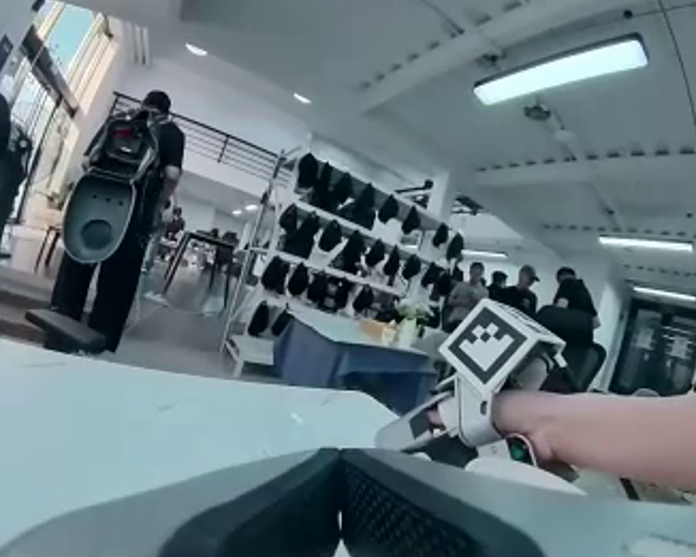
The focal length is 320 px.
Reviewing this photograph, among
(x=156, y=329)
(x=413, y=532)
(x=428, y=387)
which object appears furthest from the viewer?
(x=156, y=329)

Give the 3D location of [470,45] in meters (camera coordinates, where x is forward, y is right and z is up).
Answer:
(1.948, 0.878, 1.653)

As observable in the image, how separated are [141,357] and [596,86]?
398.4 centimetres

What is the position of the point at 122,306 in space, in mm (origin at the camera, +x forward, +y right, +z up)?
(1621, -1300, -153)

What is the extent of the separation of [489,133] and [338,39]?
182.2cm

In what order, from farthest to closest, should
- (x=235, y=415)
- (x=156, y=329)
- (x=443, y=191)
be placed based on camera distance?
1. (x=443, y=191)
2. (x=156, y=329)
3. (x=235, y=415)

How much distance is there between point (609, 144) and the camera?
8.240 ft

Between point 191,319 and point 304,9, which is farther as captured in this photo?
point 191,319

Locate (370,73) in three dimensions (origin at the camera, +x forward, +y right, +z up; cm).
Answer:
(283.7, 22.8, 198.4)

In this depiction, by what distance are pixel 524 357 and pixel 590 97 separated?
2997 mm

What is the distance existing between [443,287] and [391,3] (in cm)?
257.6

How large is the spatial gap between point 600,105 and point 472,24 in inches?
49.62

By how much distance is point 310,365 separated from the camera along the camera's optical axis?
1.633 m

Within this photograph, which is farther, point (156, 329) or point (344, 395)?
point (156, 329)

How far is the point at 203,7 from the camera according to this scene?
2185 millimetres

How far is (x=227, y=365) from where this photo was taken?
97.42 inches

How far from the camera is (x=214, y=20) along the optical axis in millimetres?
2333

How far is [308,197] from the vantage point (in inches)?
101.75

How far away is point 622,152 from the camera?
8.311 ft

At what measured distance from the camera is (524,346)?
0.783 feet

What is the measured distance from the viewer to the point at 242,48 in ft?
8.358

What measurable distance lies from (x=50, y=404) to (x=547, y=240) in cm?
564.8

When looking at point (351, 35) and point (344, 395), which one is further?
point (351, 35)
